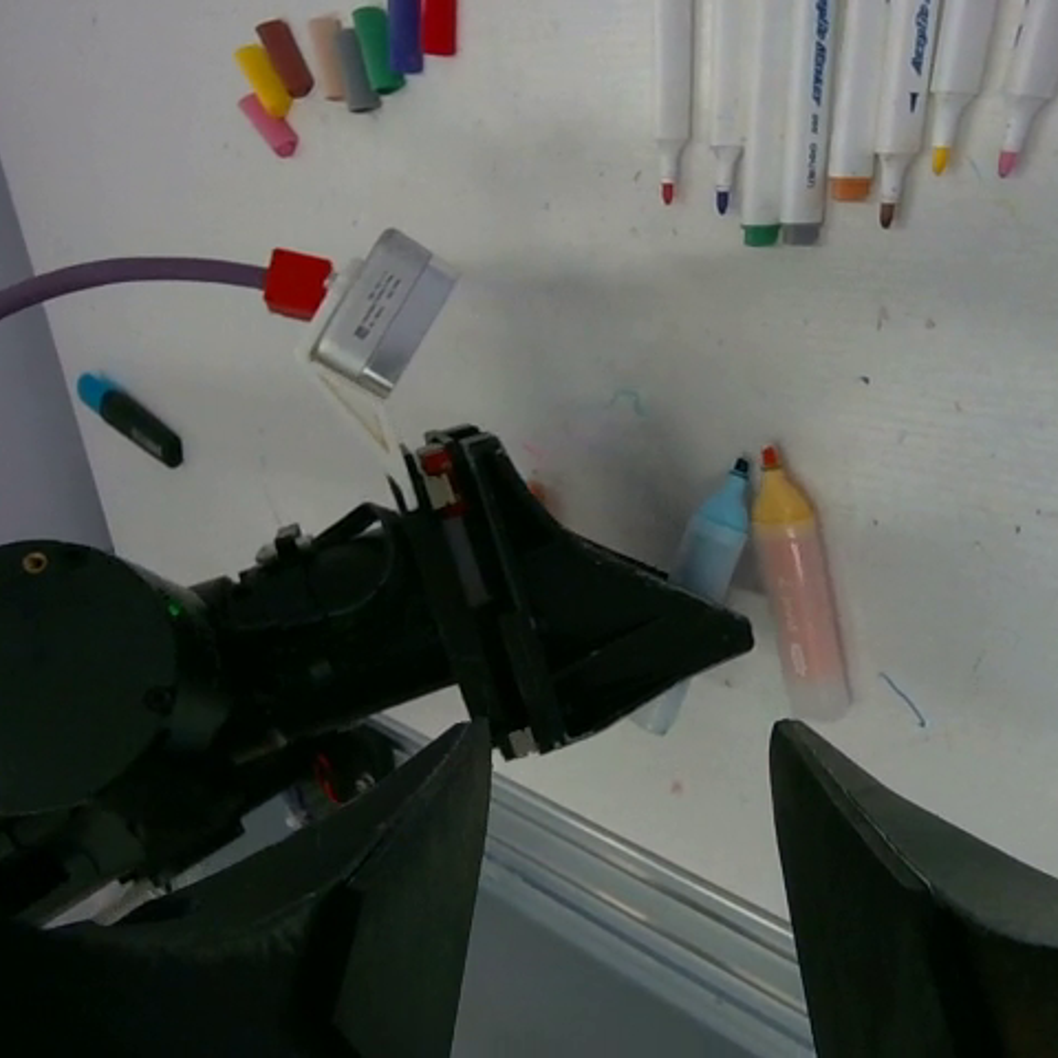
- length the orange marker near column 783, row 516 please
A rough figure will do.
- 103 millimeters
- Do you know how wide the orange marker near column 783, row 516 is? A rough figure will do.
- 23 millimeters
- closest to cam between the orange marker near column 783, row 516 and the red cap near column 294, row 292?
- the red cap
